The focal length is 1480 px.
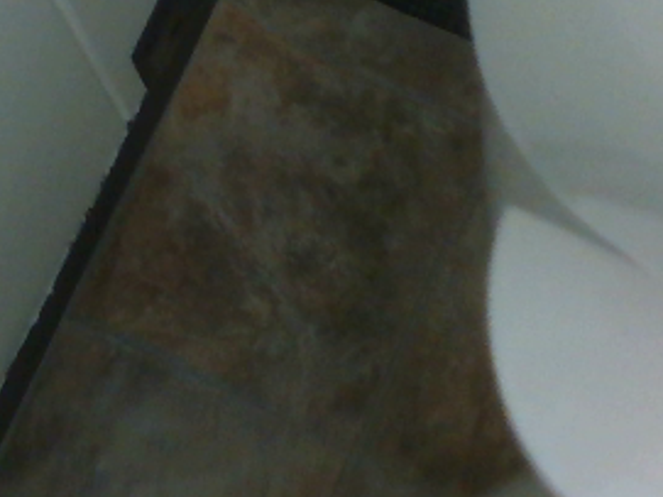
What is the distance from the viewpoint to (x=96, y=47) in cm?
63.5

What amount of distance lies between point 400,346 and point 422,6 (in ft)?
0.68

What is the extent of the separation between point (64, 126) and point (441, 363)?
35.2 cm

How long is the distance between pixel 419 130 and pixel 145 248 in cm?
18.6

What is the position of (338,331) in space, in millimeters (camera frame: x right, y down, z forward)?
(4, 51, 924)

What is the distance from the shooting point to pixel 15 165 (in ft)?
1.96

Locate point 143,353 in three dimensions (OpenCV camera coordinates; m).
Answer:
(-0.116, 0.065, 0.916)

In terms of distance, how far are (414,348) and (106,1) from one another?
377 mm

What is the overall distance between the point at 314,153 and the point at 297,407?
157 millimetres

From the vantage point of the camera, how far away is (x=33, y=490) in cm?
90.6

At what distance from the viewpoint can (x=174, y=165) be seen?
36.48 inches

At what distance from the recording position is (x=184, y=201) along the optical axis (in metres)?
0.93

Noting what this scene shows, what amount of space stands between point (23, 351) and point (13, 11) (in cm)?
32.2

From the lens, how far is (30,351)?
808mm

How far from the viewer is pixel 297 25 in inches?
36.90

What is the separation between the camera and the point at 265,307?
3.028 feet

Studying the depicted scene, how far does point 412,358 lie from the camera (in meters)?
0.92

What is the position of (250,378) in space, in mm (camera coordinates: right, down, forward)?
(-50, 79, 919)
